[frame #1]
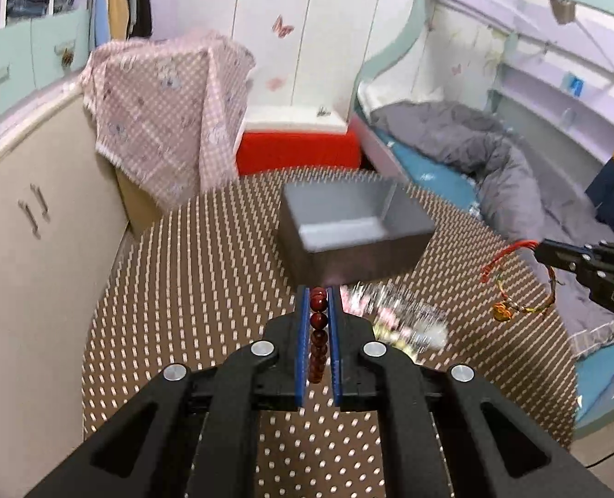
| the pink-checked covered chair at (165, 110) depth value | 79.8 centimeters. |
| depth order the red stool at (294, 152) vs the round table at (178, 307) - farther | The red stool. |
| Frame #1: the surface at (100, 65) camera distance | 61.9 centimeters. |
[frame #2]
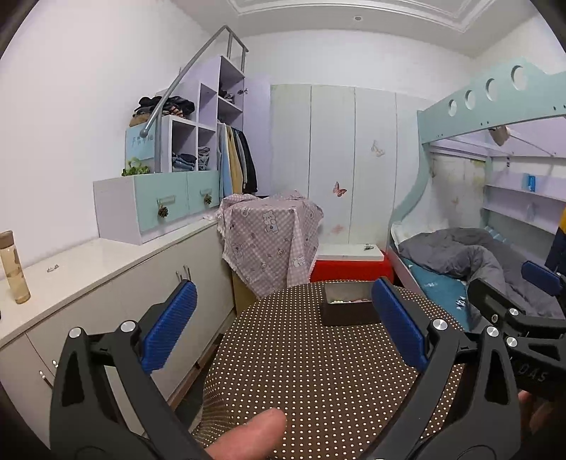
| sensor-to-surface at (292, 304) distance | 55.1 centimeters. |
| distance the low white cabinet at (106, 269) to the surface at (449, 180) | 251.5 centimeters. |
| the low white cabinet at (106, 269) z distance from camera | 53.3 centimeters. |
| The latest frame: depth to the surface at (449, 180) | 165.0 centimeters. |
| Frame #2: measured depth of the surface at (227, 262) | 131.4 centimeters. |
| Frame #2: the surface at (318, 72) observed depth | 169.7 centimeters. |
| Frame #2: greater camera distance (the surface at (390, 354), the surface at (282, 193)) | The surface at (282, 193). |
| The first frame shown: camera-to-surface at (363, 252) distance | 25.6 centimeters. |
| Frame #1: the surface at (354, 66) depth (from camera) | 144.5 centimeters. |
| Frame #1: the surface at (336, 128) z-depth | 142.3 centimeters. |
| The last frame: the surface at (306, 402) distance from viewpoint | 25.4 centimeters. |
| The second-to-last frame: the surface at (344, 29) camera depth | 126.3 centimeters. |
